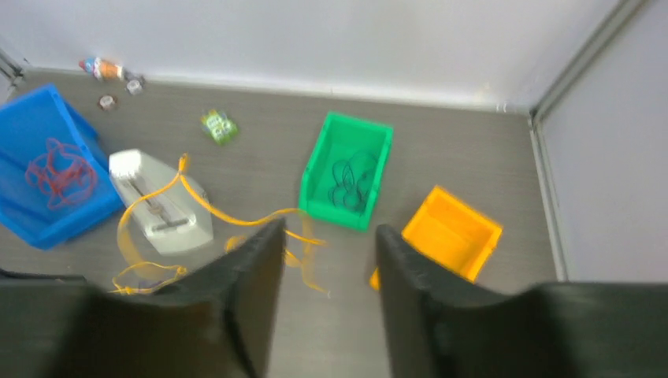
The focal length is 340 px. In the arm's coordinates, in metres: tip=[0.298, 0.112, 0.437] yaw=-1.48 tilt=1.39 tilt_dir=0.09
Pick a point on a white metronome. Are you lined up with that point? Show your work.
White metronome: pixel (172, 218)
Going straight down, the gripper lands at: (342, 336)
Offset right in the picture ≈ -0.255 m
Offset up in the picture ≈ 0.157 m
Picture right, in the arm's axes = (cos(yaw), sin(yaw)) = (cos(-1.48), sin(-1.48)) = (0.091, -0.996)
Picture up, in the arm's axes = (-sin(yaw), cos(yaw)) = (0.996, 0.091)
Move = offset right × picture right + offset up × picture up = -0.255 × (0.091, -0.996) + 0.157 × (0.996, 0.091) = (0.133, 0.268) m
Target = tip + move = (0.298, 0.112) + (0.133, 0.268) = (0.431, 0.380) m
Distance to move = √(0.133² + 0.268²) = 0.299 m
Lined up (within 0.02 m)? 0.299 ≥ 0.02, so no
